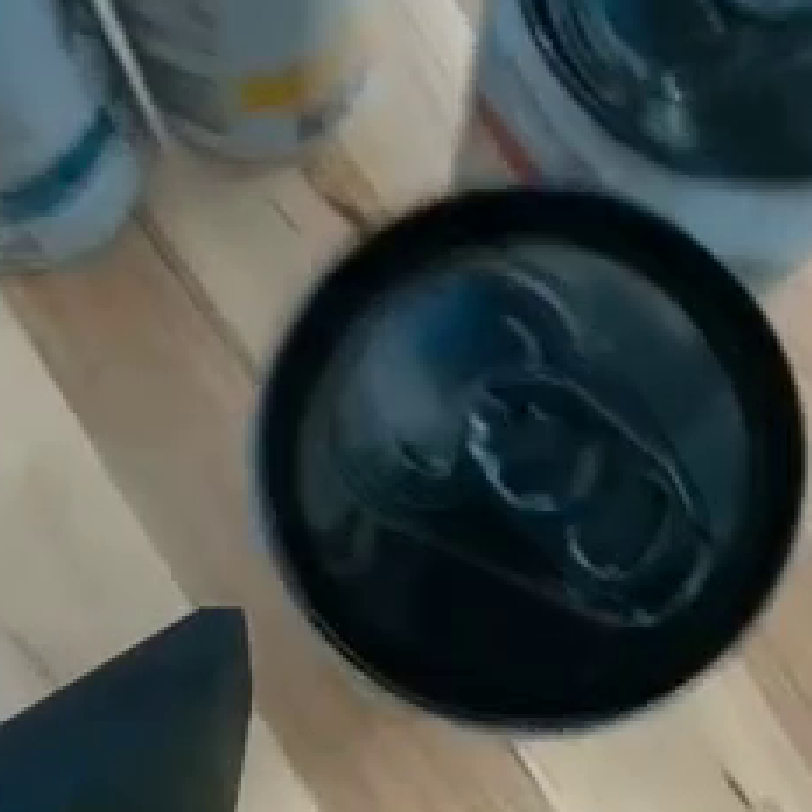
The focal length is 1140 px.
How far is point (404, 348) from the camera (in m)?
0.13
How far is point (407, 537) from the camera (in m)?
0.12
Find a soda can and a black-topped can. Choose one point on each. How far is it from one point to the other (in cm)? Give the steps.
Soda can: pixel (743, 15), depth ≈ 12.6 cm
Black-topped can: pixel (533, 418), depth ≈ 12.6 cm
Difference in the image plane ≈ 5.0 cm
Depth difference = 12.6 - 12.6 = 0.0 cm
Total distance = sqrt(difference in the image plane^2 + depth difference^2) = sqrt(5.0^2 + 0.0^2) = 5.0 cm
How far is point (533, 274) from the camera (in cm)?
12.8
